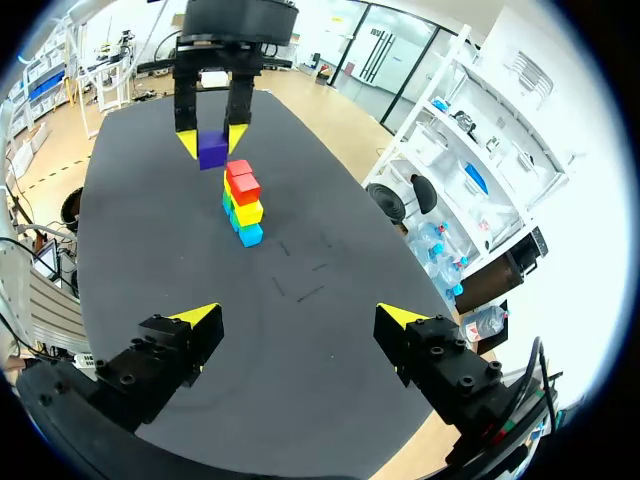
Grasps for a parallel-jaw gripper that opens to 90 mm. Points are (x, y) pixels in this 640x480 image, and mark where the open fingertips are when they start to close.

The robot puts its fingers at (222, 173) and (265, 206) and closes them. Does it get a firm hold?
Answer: Yes

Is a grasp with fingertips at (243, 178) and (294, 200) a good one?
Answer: No

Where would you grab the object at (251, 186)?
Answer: [[217, 178], [268, 200]]

